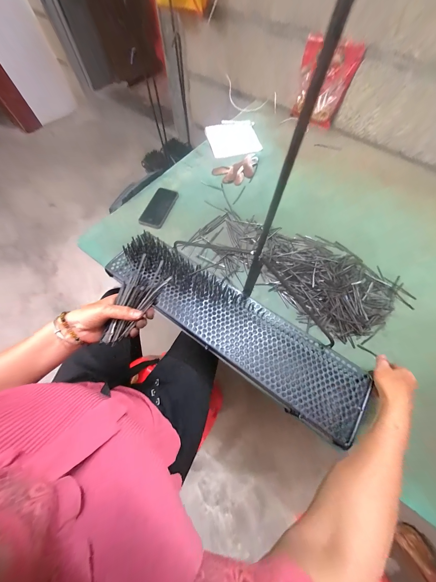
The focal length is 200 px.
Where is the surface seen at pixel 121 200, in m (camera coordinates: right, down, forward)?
(-0.327, -0.306, 0.676)

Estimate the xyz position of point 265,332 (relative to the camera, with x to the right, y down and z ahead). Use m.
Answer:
(0.099, 0.088, 0.420)

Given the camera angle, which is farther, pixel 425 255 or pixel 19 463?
pixel 425 255

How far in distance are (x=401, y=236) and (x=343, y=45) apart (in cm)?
69.6

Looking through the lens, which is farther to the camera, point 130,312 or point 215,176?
point 215,176

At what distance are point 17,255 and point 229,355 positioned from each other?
1761 millimetres

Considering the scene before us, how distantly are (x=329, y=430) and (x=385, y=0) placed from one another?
1147mm

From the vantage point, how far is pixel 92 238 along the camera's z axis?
632 millimetres

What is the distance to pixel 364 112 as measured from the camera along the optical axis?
80.4 centimetres

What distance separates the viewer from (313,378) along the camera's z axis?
1.279 ft

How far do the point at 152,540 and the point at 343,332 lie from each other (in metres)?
0.506

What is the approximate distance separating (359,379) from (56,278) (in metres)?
1.631

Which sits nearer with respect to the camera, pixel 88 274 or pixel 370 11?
pixel 370 11

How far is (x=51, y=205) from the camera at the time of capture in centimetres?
162.5

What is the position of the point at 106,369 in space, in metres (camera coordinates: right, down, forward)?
(-0.299, 0.209, 0.536)

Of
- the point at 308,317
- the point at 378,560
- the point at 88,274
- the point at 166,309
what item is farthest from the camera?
the point at 88,274

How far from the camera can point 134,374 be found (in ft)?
1.884

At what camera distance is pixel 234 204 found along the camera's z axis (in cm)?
70.3

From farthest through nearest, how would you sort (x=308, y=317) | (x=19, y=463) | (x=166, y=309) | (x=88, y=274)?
(x=88, y=274)
(x=308, y=317)
(x=166, y=309)
(x=19, y=463)

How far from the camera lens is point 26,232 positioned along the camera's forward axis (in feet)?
4.514

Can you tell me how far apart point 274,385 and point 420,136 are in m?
1.085

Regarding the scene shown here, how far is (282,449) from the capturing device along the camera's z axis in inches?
33.60

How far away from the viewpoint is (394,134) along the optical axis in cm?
80.3
